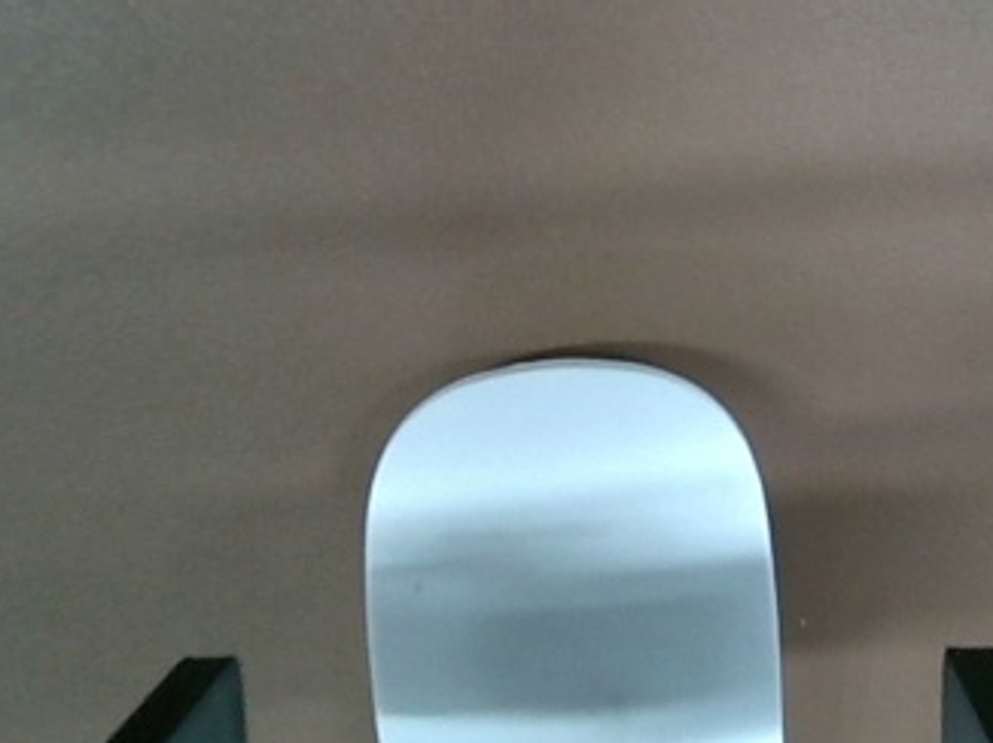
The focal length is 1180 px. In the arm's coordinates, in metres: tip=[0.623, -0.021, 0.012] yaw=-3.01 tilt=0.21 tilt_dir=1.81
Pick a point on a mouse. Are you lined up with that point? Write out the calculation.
Mouse: pixel (580, 659)
Spot straight below the gripper: (600, 649)
Offset right in the image ≈ -0.003 m
Offset up in the image ≈ -0.002 m
Image right, in the arm's axes = (cos(yaw), sin(yaw)) = (cos(-3.01), sin(-3.01)) = (-0.991, -0.131)
Image up, in the arm's axes = (-sin(yaw), cos(yaw)) = (0.131, -0.991)
Move = offset right × image right + offset up × image up = -0.003 × (-0.991, -0.131) + (-0.002) × (0.131, -0.991) = (0.003, 0.002) m
Target = tip + move = (0.623, -0.021) + (0.003, 0.002) = (0.626, -0.019) m
Distance to move = √(0.003² + 0.002²) = 0.004 m
Lined up (within 0.02 m)? 0.004 < 0.02, so yes
